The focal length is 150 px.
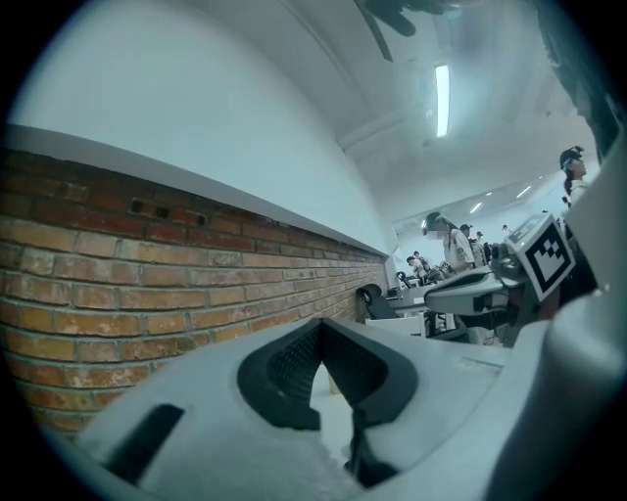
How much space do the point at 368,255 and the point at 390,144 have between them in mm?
1954

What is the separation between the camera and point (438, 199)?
7.641 ft

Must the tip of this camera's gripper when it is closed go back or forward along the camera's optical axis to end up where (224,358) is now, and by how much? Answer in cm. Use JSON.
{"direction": "back", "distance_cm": 5.8}

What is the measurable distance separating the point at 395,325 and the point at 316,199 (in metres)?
0.869

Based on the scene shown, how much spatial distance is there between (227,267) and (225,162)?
1.034 feet

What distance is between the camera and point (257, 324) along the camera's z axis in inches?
17.79

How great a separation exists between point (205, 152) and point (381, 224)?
9.426 ft

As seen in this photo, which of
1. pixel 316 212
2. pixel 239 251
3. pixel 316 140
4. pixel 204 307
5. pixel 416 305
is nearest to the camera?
pixel 204 307

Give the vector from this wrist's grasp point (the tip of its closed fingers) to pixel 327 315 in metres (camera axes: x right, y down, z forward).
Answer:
(0.048, 0.331, 0.690)

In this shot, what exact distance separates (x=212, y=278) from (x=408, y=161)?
352.6 centimetres

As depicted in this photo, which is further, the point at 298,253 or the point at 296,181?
the point at 298,253

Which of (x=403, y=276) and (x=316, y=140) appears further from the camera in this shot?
(x=403, y=276)

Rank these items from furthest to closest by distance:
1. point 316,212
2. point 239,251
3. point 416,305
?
point 416,305 > point 316,212 > point 239,251

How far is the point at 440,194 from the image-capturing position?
2299 millimetres

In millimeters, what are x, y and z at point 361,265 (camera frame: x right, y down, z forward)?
(452, 181, 1508)

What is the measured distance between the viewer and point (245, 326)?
0.416m

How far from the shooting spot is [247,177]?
401 millimetres

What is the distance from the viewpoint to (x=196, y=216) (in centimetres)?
37.1

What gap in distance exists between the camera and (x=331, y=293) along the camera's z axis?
2.939 feet

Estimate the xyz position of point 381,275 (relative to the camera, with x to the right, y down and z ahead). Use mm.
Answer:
(1041, 444, 2291)

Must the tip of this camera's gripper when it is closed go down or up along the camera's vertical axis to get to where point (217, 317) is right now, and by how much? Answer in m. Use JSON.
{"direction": "down", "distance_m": 0.146}

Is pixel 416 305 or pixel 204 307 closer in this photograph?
pixel 204 307

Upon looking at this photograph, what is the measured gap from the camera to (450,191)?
218.9 cm

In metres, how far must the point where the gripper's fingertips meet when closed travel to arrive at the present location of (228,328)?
0.422

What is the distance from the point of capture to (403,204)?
2708 millimetres

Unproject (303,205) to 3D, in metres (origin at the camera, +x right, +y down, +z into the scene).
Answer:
(-0.063, -0.184, 0.624)

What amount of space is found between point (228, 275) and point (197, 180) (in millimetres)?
288
